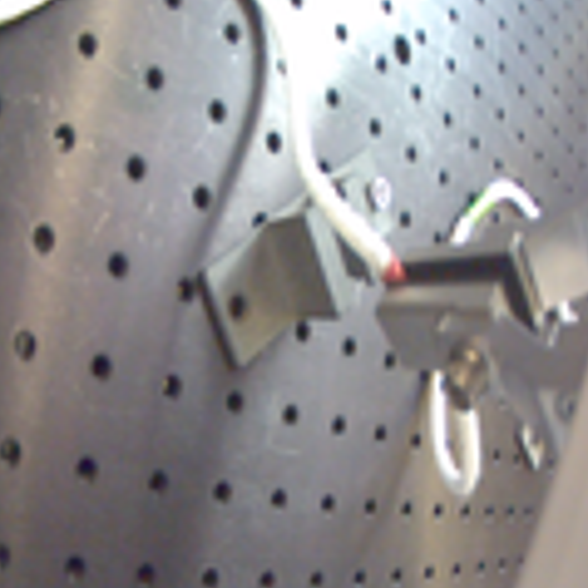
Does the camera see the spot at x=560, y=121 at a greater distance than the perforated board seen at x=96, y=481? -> yes
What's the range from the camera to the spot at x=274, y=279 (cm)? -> 18.6 centimetres
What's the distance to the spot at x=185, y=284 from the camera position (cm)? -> 17.6 centimetres
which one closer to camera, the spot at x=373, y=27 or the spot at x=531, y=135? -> the spot at x=373, y=27
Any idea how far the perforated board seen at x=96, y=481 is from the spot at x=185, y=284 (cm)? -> 5.8 centimetres
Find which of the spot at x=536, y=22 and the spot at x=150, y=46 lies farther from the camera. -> the spot at x=536, y=22
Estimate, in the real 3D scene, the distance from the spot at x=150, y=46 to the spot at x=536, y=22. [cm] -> 28.2 centimetres
